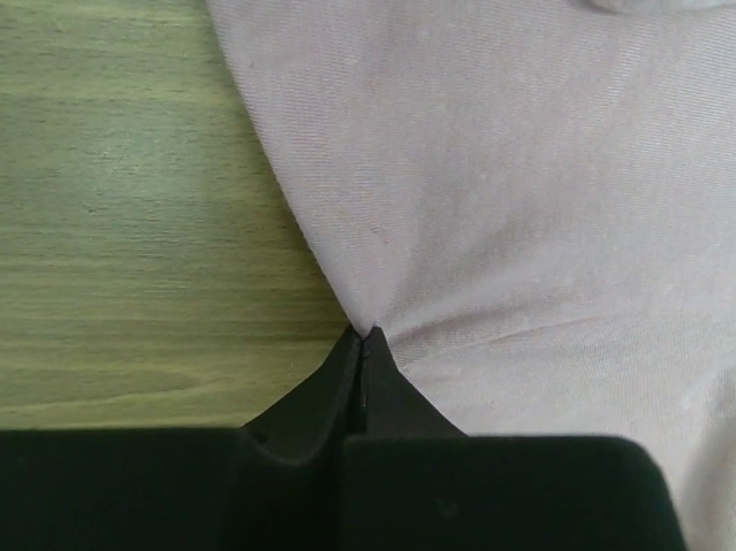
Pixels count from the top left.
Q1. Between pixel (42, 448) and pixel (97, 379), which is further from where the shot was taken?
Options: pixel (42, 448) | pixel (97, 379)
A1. pixel (97, 379)

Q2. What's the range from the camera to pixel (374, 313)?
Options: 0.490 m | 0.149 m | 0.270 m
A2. 0.149 m

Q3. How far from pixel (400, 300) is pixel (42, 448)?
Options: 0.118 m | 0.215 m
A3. 0.118 m

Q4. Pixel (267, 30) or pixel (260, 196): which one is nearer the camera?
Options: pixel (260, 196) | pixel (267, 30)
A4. pixel (267, 30)

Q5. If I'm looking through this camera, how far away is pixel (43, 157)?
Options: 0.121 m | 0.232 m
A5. 0.121 m

